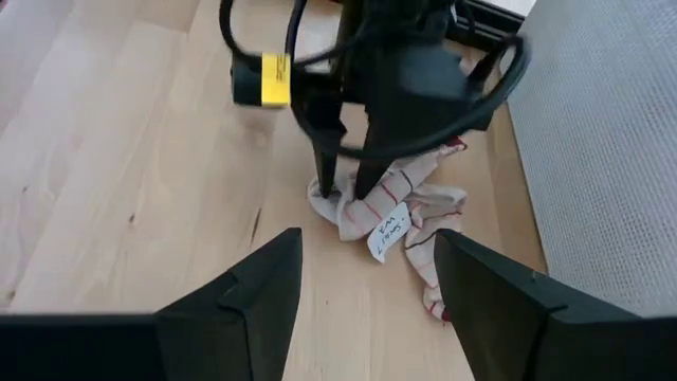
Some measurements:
How far do I shift left or right to line up with the white paper tag?
0.039m right

My fingers vs the garment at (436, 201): how far apart, left to right?
0.079m right

How far to go forward till I'm level with the garment?
0.189m

